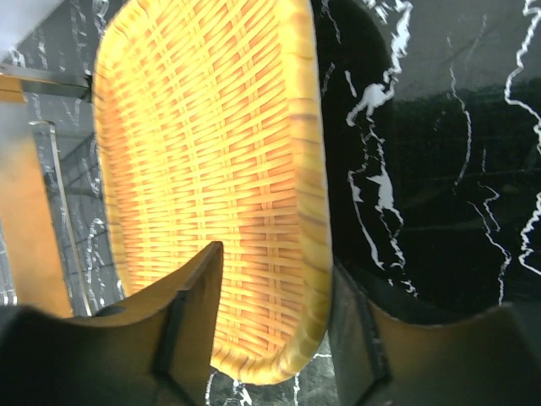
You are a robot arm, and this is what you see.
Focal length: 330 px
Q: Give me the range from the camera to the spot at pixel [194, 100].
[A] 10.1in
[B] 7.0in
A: B
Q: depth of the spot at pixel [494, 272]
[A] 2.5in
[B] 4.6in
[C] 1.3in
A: B
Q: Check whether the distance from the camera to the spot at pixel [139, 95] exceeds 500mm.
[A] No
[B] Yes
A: A
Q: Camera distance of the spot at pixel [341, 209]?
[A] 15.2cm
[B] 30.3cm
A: A
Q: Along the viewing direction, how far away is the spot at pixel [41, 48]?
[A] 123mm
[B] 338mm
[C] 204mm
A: B
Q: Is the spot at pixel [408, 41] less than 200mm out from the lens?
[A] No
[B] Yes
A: B
